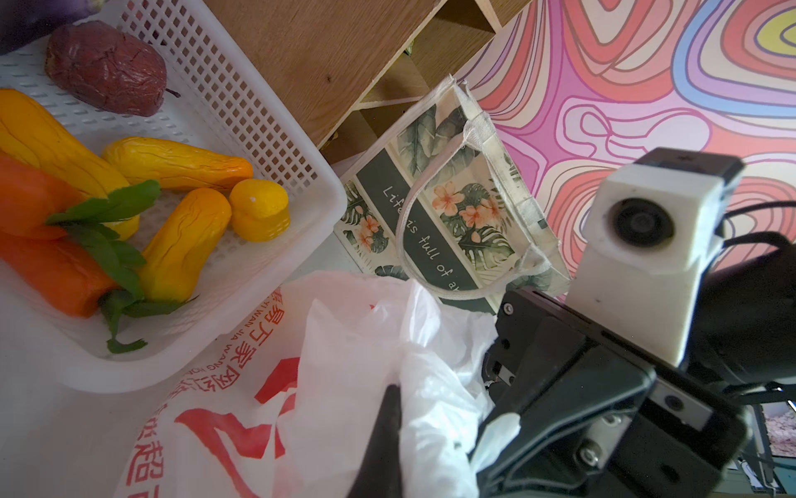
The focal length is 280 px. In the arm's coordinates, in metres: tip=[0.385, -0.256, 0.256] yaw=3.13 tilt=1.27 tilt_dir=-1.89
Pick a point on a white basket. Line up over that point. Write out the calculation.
White basket: at (228, 116)
Going straight down, the gripper lands at: (398, 406)
Offset right in the image ≈ -0.097 m
Offset up in the image ≈ 0.295 m
Image right, in the arm's axes = (cos(yaw), sin(yaw)) = (cos(3.13), sin(3.13)) = (-1.000, 0.012)
Image up, in the arm's axes = (-sin(yaw), cos(yaw)) = (-0.012, -1.000)
Move = offset right · image right + offset up · image up = -0.097 · (-1.000, 0.012) + 0.295 · (-0.012, -1.000) = (0.093, -0.296) m
New position = tip + move = (0.385, -0.256) + (0.093, -0.296) = (0.478, -0.552) m
Length of the move = √(0.093² + (-0.296)²) = 0.310 m
Lined up before the move (within 0.02 m)? 0.310 ≥ 0.02, so no
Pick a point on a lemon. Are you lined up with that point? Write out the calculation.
Lemon: at (258, 198)
Going straight down, the gripper lands at: (398, 406)
Offset right in the image ≈ -0.036 m
Offset up in the image ≈ 0.202 m
Image right, in the arm's axes = (cos(yaw), sin(yaw)) = (cos(3.13), sin(3.13)) = (-1.000, 0.012)
Image up, in the arm's axes = (-sin(yaw), cos(yaw)) = (-0.012, -1.000)
Move = offset right · image right + offset up · image up = -0.036 · (-1.000, 0.012) + 0.202 · (-0.012, -1.000) = (0.034, -0.202) m
New position = tip + move = (0.385, -0.256) + (0.034, -0.202) = (0.419, -0.458) m
Length of the move = √(0.034² + (-0.202)²) = 0.205 m
Lined up (within 0.02 m)? 0.205 ≥ 0.02, so no
